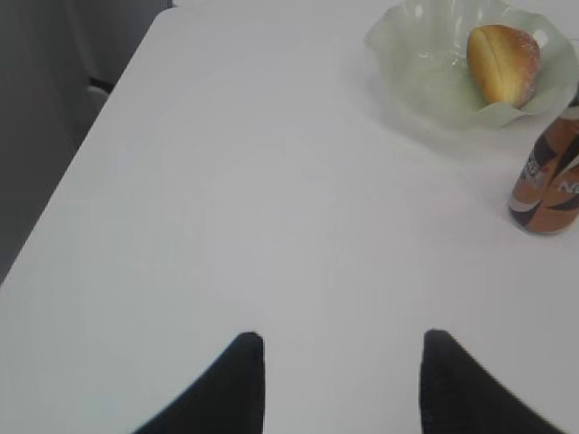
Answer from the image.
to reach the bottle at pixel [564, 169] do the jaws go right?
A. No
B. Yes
B
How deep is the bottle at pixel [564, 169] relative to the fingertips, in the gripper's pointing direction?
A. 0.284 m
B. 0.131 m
A
